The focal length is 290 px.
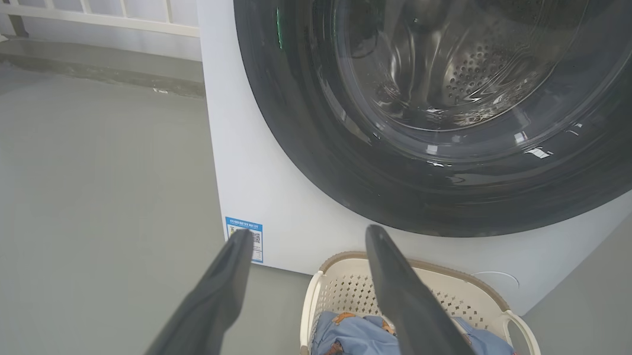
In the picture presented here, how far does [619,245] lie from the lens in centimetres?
77.2

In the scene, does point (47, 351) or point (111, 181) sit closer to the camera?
point (47, 351)

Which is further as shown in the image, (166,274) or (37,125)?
(37,125)

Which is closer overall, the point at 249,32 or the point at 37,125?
the point at 249,32

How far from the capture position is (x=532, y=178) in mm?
341

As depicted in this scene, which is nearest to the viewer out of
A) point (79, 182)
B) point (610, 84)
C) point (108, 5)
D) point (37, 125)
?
point (610, 84)

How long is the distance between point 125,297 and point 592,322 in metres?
0.930

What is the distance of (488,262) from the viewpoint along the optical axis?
0.466 m

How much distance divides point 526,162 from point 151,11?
1410 millimetres

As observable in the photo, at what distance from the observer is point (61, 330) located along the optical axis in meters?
0.446

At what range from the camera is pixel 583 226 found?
401 mm

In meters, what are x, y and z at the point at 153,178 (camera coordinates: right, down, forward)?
(-0.449, 0.005, 0.805)

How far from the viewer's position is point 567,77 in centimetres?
33.0

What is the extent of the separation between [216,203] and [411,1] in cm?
60.6

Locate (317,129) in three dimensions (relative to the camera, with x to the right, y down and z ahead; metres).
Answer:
(0.002, -0.057, 0.363)

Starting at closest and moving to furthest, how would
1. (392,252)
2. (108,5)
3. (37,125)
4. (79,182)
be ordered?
(392,252) → (79,182) → (37,125) → (108,5)

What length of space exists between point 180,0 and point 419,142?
1.203 meters

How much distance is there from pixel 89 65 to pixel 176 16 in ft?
1.516

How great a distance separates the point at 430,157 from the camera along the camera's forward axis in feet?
1.312

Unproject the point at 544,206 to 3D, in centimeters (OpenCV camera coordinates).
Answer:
(27.6, 3.4, 34.1)

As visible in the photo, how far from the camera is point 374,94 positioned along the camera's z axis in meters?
0.384

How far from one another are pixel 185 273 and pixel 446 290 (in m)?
0.487

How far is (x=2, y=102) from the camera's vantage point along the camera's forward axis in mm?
1099
